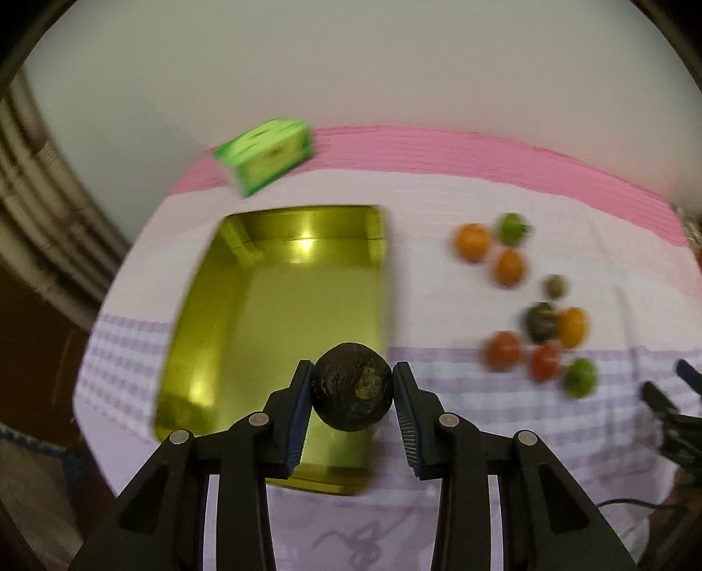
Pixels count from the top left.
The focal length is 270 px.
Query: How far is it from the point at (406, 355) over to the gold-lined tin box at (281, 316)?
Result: 0.119 m.
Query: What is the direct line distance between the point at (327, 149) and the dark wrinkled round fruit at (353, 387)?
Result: 0.406 m.
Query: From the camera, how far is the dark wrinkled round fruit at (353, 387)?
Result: 0.104 m.
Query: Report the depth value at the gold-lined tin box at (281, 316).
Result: 0.245 m.
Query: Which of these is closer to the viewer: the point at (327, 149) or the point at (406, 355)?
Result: The point at (406, 355).
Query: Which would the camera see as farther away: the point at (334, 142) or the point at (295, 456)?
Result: The point at (334, 142).
